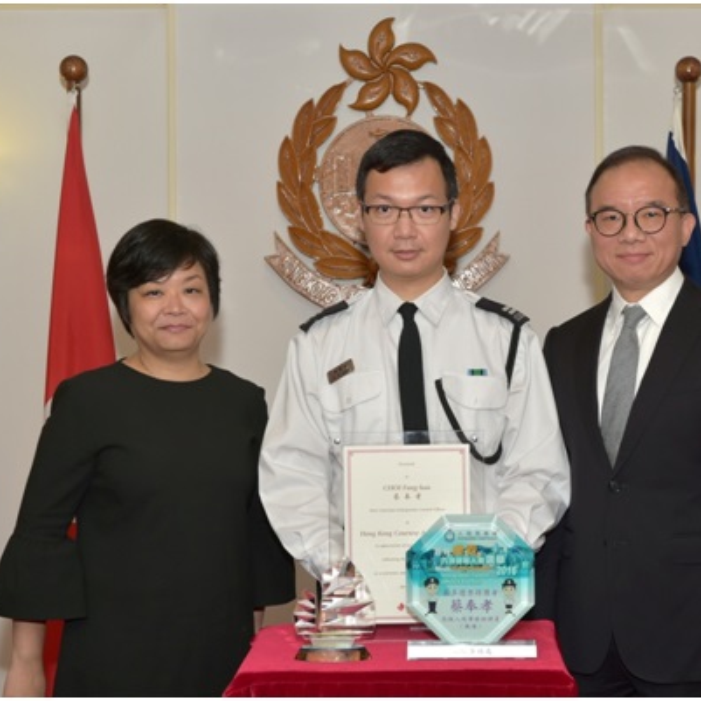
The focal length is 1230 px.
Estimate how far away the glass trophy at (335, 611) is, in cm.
211.1
